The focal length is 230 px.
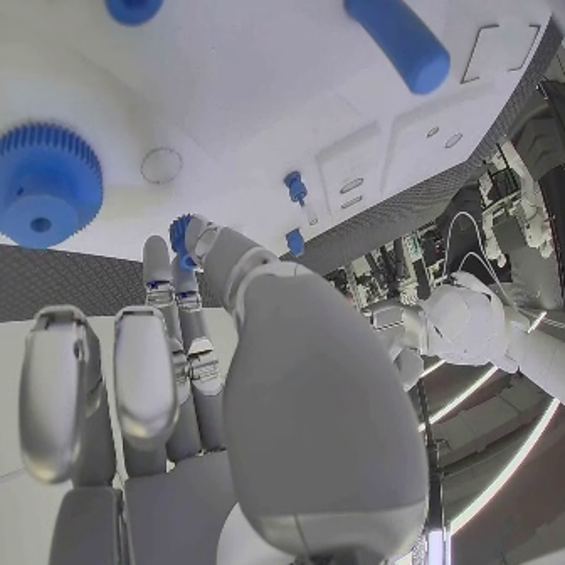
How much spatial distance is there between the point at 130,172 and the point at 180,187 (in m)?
0.036

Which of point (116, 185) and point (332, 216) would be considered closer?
point (116, 185)

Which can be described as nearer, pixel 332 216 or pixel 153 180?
pixel 153 180

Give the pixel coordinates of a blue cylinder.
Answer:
[396,31]

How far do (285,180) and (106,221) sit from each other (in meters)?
0.136

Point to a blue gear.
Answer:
(41, 184)

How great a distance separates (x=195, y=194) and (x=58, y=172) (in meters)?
0.094

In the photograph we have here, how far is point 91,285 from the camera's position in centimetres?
16.8

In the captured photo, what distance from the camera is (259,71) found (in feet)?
0.284

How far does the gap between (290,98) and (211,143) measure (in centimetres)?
4.7

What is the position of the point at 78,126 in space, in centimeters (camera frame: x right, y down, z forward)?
(-8.1, -5.6, 6.2)

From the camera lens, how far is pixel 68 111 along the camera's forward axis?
54mm

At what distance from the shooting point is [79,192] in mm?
73

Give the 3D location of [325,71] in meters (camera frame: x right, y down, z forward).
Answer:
(0.024, -0.082, 0.096)

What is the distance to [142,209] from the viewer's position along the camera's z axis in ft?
0.430

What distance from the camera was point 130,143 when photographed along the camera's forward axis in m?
0.087

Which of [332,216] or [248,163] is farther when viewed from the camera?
[332,216]

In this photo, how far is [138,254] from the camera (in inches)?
6.89

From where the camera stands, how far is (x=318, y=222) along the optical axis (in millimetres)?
292
